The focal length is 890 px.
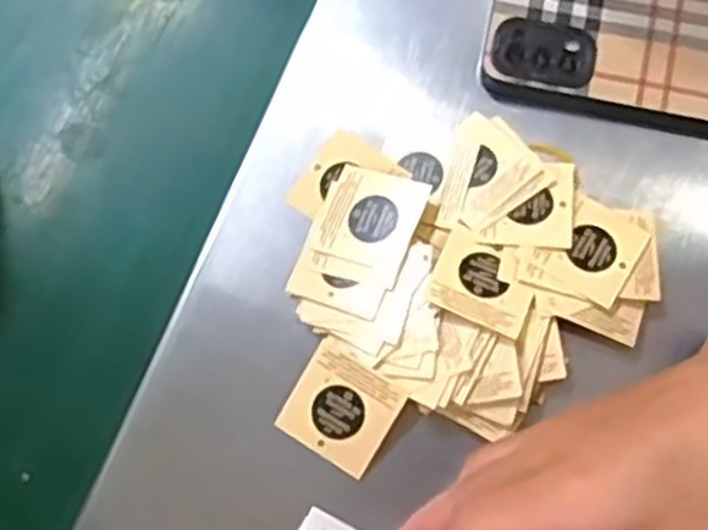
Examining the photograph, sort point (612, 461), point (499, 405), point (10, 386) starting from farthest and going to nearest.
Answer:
point (10, 386)
point (499, 405)
point (612, 461)

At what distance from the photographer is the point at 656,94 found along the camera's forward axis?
407mm

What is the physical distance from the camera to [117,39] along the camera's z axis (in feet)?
1.521

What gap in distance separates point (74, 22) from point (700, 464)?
380 millimetres

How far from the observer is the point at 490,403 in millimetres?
372

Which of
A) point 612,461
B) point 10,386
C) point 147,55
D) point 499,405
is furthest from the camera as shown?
point 147,55

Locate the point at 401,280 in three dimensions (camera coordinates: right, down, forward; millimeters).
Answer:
(21, 7, 384)

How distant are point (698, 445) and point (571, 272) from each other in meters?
0.112

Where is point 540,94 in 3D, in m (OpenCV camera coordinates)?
(0.087, -0.080, 0.414)

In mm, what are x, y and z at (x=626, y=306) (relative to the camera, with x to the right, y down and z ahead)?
(119, 18, 384)

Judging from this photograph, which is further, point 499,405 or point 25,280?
point 25,280

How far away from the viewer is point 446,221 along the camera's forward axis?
1.317 feet

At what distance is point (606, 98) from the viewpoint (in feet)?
1.341

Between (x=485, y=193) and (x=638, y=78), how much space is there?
0.091 meters

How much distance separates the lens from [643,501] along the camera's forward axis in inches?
11.41

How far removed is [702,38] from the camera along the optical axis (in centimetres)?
41.2

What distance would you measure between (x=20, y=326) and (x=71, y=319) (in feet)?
0.072

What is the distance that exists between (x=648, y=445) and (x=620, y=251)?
0.392 feet

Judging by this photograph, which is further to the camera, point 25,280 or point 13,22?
point 13,22

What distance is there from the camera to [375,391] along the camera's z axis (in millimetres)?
379

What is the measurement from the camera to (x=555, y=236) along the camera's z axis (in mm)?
392

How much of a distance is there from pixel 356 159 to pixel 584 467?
18.2cm

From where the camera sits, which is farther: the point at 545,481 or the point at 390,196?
the point at 390,196
